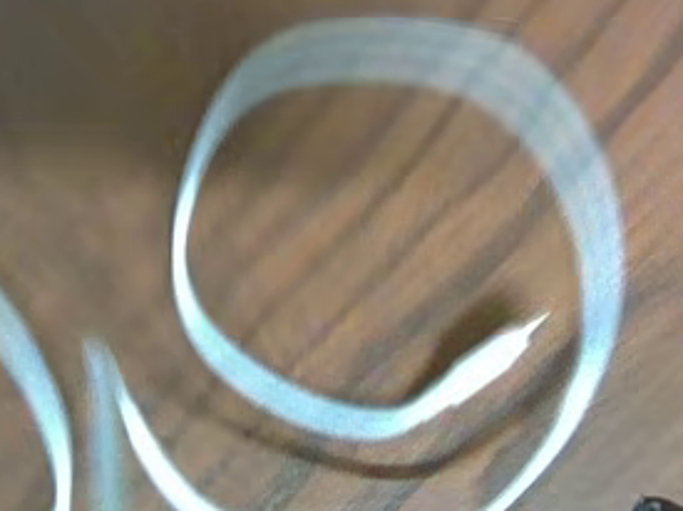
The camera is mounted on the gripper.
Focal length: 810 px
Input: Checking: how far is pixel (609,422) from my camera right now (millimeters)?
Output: 209
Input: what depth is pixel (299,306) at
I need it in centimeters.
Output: 20.3
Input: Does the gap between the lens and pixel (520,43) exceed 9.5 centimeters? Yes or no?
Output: Yes.
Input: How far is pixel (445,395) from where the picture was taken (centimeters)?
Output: 20.5
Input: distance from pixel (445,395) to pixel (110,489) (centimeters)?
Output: 8.7
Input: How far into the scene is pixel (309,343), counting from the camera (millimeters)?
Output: 202
